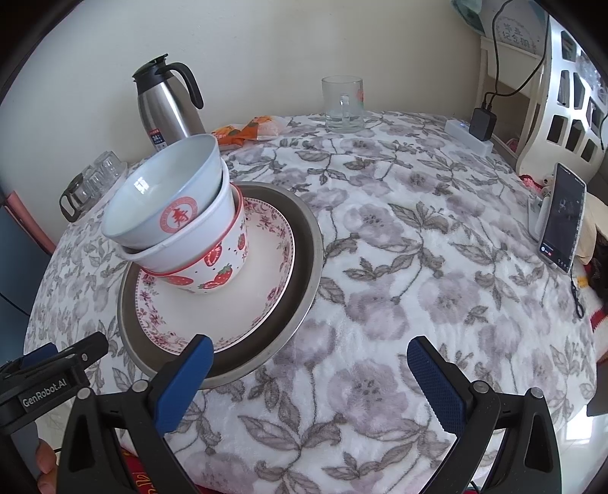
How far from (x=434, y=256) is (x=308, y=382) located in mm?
191

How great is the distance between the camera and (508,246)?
0.749 ft

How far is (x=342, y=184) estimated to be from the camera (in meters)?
0.321

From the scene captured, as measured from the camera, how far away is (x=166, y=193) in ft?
0.564

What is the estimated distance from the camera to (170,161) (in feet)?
0.572

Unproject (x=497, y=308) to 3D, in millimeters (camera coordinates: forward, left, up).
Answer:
(193, -211, -45)

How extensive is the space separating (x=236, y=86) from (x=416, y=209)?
0.529 meters

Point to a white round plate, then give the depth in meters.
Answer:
(213, 315), 0.206 meters

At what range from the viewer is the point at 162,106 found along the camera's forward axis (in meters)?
0.324

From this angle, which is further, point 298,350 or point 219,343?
point 298,350

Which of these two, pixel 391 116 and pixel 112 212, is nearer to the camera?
pixel 112 212

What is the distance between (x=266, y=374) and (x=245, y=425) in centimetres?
5.6

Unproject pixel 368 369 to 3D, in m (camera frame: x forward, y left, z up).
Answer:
(0.189, -0.053, -0.090)

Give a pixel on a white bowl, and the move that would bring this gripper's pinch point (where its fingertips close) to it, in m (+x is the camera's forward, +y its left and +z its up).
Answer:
(216, 274), offset (0.052, 0.076, 0.031)

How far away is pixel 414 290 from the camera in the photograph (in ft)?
0.733

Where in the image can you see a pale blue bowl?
(167,193)

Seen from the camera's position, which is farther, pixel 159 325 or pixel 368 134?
pixel 368 134

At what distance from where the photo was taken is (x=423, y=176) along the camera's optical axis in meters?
0.309

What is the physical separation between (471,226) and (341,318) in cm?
21.7

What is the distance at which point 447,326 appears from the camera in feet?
0.646
